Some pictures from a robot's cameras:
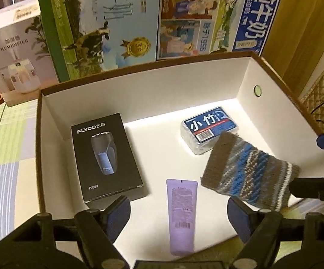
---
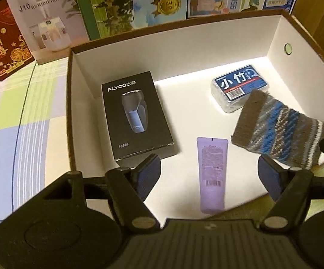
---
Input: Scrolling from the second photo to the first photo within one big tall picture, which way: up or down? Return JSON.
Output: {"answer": "up"}
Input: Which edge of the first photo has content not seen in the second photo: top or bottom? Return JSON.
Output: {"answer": "top"}
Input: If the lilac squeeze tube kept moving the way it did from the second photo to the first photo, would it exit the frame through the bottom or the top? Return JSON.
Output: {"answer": "the bottom"}
